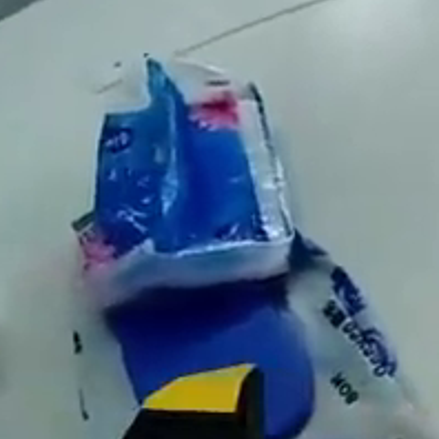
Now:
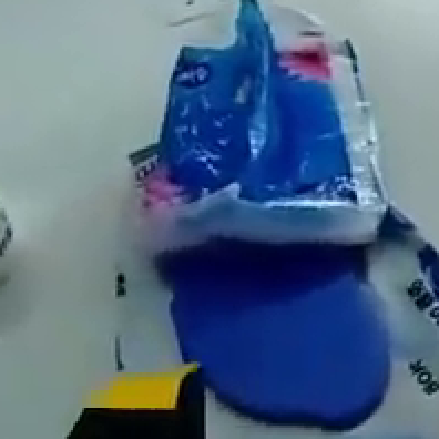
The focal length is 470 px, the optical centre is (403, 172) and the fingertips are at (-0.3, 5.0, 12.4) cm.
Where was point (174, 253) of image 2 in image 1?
[117, 308]
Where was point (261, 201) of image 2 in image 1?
[177, 251]
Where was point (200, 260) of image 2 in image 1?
[140, 311]
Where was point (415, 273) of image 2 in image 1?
[329, 295]
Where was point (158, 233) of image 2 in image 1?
[100, 292]
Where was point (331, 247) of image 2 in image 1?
[248, 282]
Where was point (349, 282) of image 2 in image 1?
[269, 312]
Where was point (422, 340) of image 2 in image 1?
[339, 355]
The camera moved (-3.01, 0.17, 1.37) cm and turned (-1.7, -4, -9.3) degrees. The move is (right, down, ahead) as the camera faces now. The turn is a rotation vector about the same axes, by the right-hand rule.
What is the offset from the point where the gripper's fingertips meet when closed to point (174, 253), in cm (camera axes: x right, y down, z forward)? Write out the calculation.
Same point in image 1: (117, 308)
Lens distortion: too large to triangulate
Depth by eye ≈ 17.9 cm
Right of the camera ≈ -9.7 cm
Down from the camera ≈ 3.4 cm
From the fingertips = (right, down, depth) - fingertips = (-9.7, 3.4, 17.9) - (-0.3, 5.0, 12.4) = (-9.4, -1.6, 5.5) cm
Between the fingers? no
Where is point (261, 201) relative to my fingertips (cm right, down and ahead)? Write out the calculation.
Same point in image 1: (177, 251)
Lens distortion: too large to triangulate
Depth by eye ≈ 16.1 cm
Right of the camera = (x - centre x) · depth / focal length = (261 - 403) · 16.1 / 470 = -4.9 cm
Down from the camera = (y - centre y) · depth / focal length = (201 - 172) · 16.1 / 470 = 1.0 cm
From the fingertips = (right, down, depth) - fingertips = (-4.9, 1.0, 16.1) - (-0.3, 5.0, 12.4) = (-4.6, -4.0, 3.7) cm
Between the fingers? no
